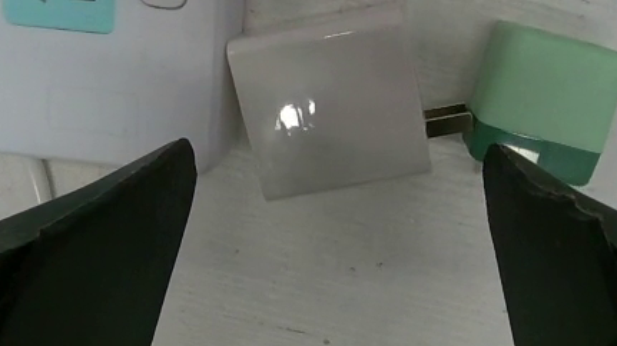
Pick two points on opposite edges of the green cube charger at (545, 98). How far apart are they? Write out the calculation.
Actual size ≈ 3.7 cm
Endpoints: (532, 151), (562, 36)
Size in pixels = √((562 - 532)² + (151 - 36)²) = 119 px
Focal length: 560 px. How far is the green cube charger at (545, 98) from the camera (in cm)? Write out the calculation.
Distance = focal length × actual size / size in pixels = 560 × 3.7 / 119 = 17.4 cm
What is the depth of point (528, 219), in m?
0.110
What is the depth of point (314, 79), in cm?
17.3
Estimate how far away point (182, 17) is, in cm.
16.7
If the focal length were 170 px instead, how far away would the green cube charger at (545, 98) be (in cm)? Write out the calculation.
Distance = focal length × actual size / size in pixels = 170 × 3.7 / 119 = 5.3 cm
